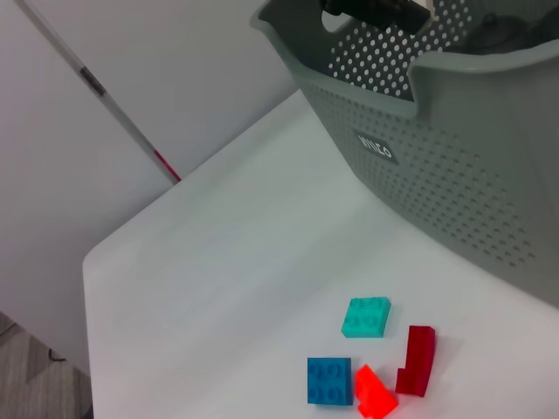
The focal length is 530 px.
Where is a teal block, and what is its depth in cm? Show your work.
Location: (368, 313)
Edge pixels: (345, 317), (387, 317)
Apparent size = 387 − 345 = 42 px
Real size ≈ 3.3 cm
Distance = focal length × real size ÷ apparent size = 530 × 3.3 ÷ 42 = 41.6 cm
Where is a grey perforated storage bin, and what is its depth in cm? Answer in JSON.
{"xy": [466, 169], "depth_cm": 28.3}
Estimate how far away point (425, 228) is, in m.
0.415
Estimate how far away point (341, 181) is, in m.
0.566
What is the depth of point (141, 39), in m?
0.732
